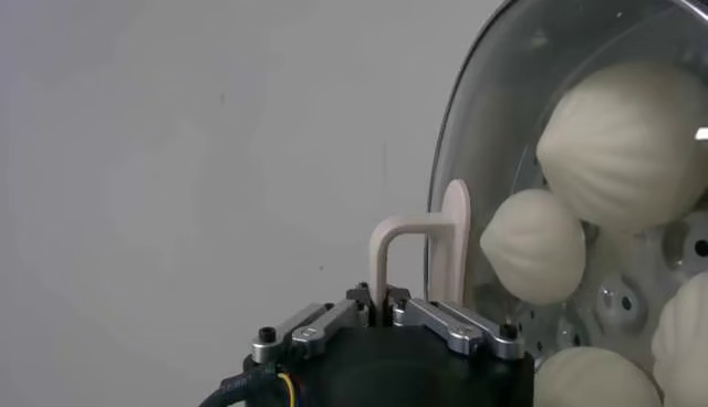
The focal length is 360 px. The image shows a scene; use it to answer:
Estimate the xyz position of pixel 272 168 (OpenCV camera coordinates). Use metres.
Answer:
(-0.115, -0.052, 0.493)

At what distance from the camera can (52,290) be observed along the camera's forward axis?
1.662 feet

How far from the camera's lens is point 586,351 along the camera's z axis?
191mm

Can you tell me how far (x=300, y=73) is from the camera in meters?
0.479

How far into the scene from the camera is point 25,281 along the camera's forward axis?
19.87 inches

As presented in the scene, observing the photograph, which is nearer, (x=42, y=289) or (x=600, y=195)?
(x=600, y=195)

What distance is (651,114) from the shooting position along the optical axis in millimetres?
144

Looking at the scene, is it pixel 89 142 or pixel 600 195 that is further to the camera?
pixel 89 142

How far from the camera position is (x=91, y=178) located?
488mm

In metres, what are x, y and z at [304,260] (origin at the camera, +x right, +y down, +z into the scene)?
(-0.074, 0.075, 0.511)

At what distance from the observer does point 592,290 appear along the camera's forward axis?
218 mm

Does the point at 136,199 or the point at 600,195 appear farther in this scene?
the point at 136,199

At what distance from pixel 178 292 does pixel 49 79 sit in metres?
0.328

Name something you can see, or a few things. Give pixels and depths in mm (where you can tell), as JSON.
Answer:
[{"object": "largest", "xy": [625, 144], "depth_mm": 147}, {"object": "glass lid", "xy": [498, 133]}, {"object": "perforated tray", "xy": [620, 304], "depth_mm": 198}]

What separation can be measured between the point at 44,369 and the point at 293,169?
1.521 ft

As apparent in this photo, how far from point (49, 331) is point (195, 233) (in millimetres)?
258

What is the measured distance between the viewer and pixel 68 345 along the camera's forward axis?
51.6 centimetres

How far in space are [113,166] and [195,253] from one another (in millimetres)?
160
